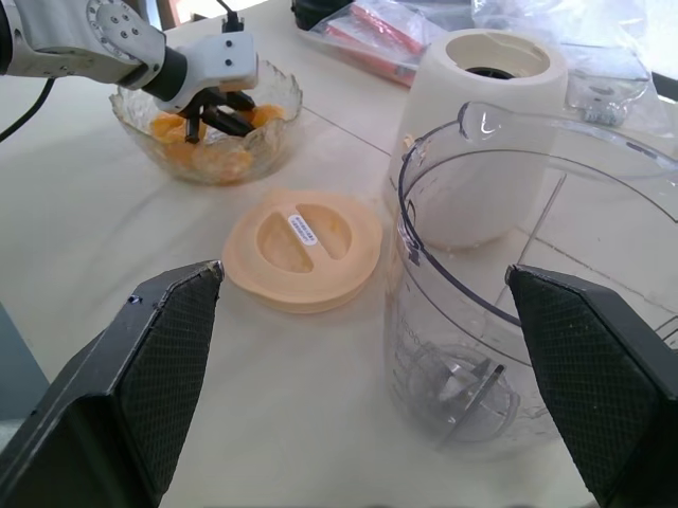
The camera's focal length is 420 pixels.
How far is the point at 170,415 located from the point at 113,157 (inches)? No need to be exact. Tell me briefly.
Close to 18 in.
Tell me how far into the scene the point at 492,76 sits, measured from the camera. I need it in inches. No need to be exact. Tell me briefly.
Roughly 13 in.
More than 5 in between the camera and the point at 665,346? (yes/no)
no
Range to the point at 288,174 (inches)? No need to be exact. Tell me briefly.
Estimated at 17 in.
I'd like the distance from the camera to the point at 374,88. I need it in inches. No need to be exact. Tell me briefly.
Roughly 22 in.
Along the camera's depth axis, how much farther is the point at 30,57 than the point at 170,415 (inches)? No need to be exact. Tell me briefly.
It's 8 in deeper.
